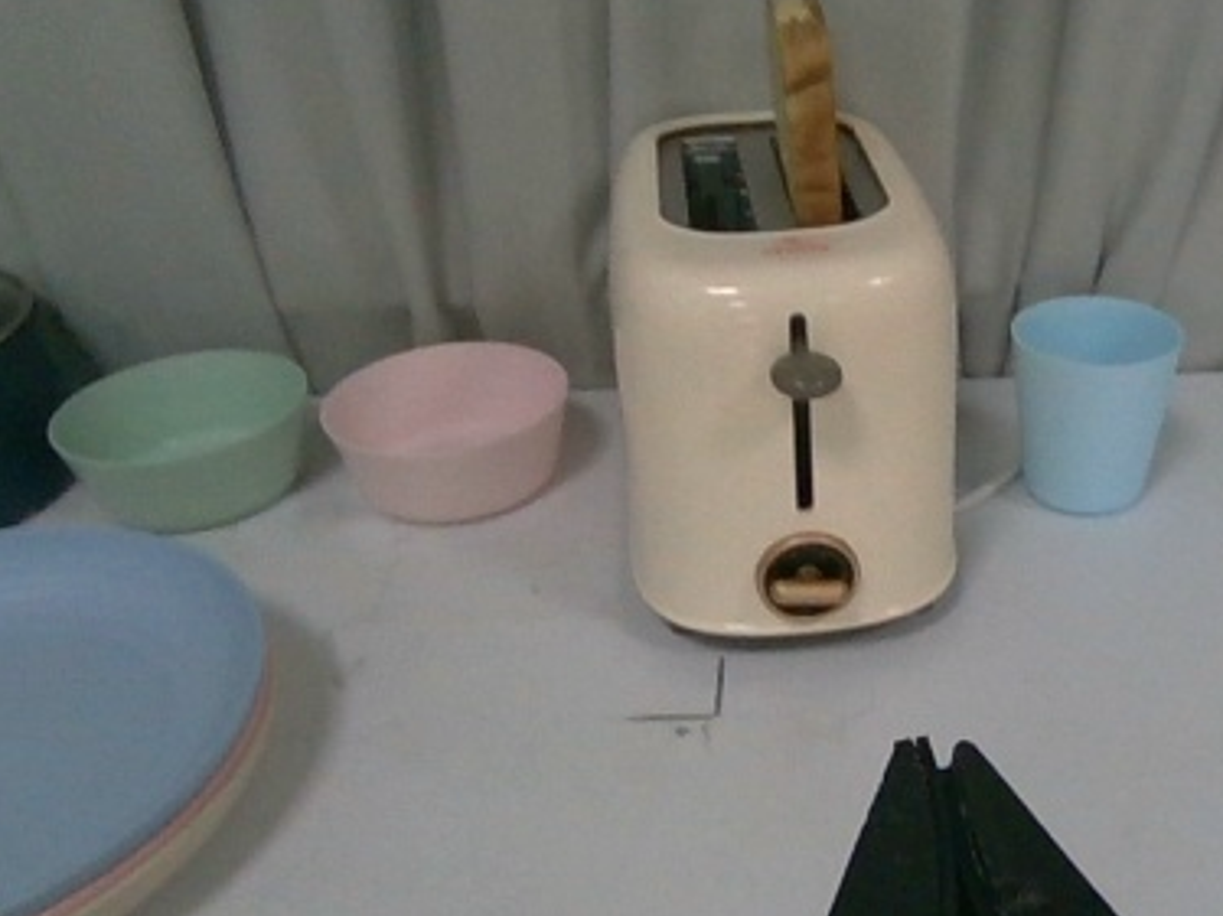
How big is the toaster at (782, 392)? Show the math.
Actual size: about 18.4 cm
Endpoints: (782, 180), (782, 637)
Size in the image = 637 - 180 = 457 px
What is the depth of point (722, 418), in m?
0.463
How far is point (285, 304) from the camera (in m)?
0.681
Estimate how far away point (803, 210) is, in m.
0.507
